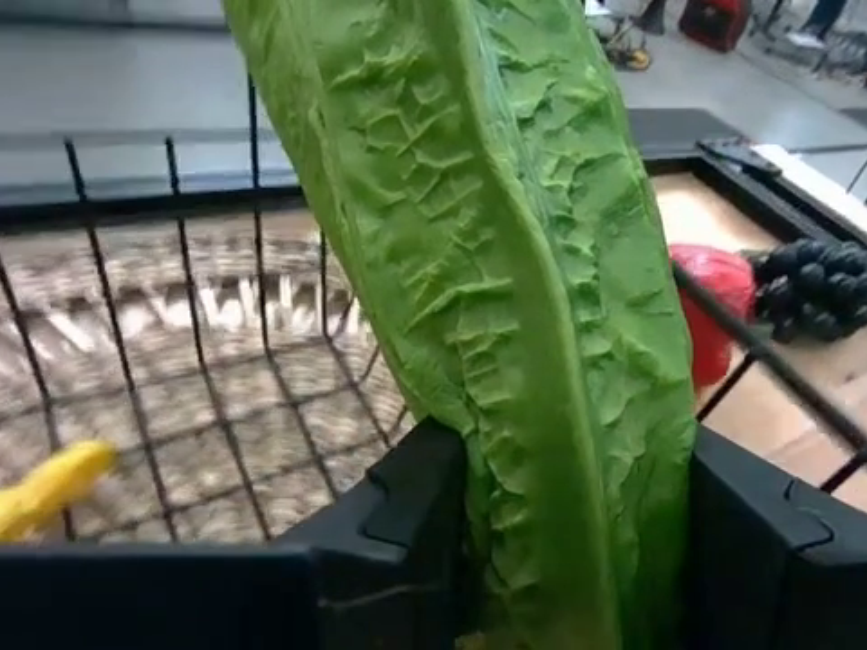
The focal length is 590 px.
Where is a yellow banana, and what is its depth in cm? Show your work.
Pixel: (17, 497)
Edges: (19, 480), (40, 530)
Size in pixels = sqrt((40 - 19)**2 + (530 - 480)**2) = 54 px
Actual size ~ 1.5 cm
Distance = focal length * actual size / size in pixels = 590 * 1.5 / 54 = 16.4 cm
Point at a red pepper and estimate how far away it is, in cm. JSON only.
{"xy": [708, 351], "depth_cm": 29.3}
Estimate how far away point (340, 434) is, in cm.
23.5
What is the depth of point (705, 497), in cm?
7.6
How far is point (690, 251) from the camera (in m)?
0.302
